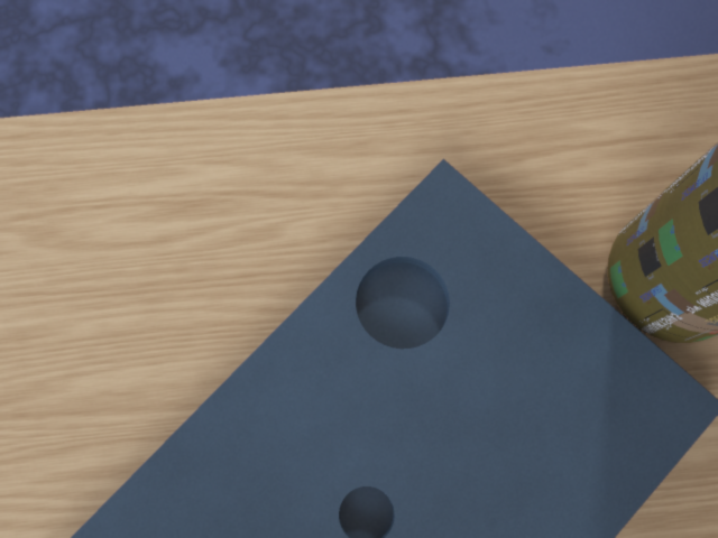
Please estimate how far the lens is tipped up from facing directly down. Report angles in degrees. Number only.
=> 13
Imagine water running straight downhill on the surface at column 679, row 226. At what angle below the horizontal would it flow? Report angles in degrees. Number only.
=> 90
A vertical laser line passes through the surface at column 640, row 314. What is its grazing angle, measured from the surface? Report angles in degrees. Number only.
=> 0
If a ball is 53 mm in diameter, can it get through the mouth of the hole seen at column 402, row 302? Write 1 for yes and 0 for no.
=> 0
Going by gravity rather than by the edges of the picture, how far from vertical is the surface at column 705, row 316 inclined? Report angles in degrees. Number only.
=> 0
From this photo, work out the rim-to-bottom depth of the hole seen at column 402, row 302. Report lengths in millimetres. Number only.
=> 9
